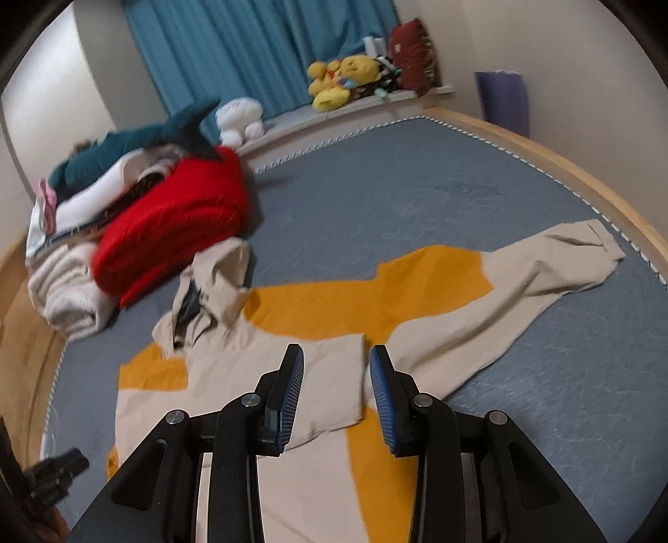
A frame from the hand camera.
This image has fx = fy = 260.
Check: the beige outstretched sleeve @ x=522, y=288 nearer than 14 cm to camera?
No
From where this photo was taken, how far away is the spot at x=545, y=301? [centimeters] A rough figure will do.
Somewhere near 27 cm.
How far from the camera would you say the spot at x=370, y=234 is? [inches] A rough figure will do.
Roughly 20 in from the viewpoint.
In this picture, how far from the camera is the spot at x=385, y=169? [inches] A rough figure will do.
It's 27 in away.
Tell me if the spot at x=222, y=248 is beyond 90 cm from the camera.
No
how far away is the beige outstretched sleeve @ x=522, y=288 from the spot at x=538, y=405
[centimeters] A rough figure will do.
It's about 15 cm.
